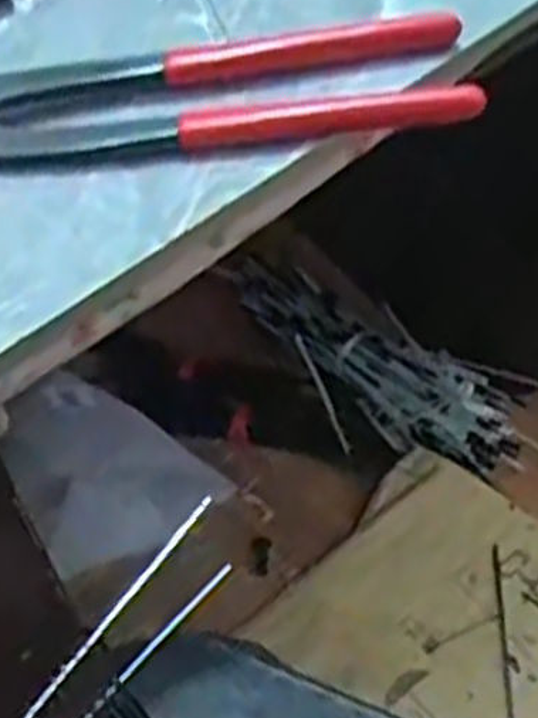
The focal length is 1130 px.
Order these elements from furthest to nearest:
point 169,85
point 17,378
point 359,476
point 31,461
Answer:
point 359,476, point 31,461, point 169,85, point 17,378

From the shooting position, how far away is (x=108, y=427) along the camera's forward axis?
1.08 metres

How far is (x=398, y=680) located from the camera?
1.08 meters

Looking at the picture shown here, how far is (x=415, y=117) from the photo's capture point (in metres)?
0.39

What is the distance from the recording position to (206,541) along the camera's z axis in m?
1.13

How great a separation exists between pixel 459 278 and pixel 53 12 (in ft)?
2.67

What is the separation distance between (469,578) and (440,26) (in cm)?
79.1

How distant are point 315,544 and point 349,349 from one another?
22.7cm

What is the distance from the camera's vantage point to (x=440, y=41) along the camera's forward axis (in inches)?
16.16

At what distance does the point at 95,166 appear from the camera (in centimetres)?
39.2

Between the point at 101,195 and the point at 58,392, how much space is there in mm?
675

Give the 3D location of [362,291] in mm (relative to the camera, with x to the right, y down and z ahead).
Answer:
(103, -71, 1267)

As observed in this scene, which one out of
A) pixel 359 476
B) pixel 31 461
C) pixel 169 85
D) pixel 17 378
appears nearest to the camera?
pixel 17 378

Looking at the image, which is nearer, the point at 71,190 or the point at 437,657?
the point at 71,190

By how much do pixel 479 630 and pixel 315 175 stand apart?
781mm

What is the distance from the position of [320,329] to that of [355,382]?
7.7 centimetres

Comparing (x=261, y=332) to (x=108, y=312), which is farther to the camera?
(x=261, y=332)

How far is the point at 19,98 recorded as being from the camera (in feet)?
1.30

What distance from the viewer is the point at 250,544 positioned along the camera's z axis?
1.16 m

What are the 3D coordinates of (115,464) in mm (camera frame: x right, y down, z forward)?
(-149, 104, 1097)

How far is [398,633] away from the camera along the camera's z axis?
3.596ft

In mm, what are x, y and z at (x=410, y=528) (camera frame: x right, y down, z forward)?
(143, 171, 1125)

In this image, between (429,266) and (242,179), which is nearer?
(242,179)
